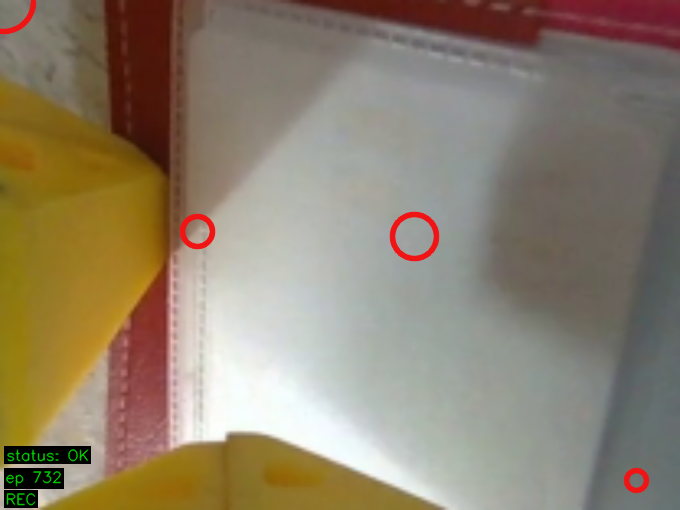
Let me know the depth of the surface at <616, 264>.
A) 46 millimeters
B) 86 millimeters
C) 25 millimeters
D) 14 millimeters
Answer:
B
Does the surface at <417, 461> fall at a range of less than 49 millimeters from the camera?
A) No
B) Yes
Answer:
A
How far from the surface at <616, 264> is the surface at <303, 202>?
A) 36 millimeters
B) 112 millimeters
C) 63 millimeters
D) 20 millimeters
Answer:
A
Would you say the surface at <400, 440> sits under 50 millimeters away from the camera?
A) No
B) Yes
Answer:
A
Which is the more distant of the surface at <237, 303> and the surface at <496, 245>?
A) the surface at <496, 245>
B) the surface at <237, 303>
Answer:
B
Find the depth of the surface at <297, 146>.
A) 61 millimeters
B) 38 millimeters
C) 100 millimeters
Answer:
C
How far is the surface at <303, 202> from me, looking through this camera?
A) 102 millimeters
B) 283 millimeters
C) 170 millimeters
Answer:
A
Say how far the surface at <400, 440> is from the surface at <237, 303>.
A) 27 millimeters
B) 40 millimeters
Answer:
A
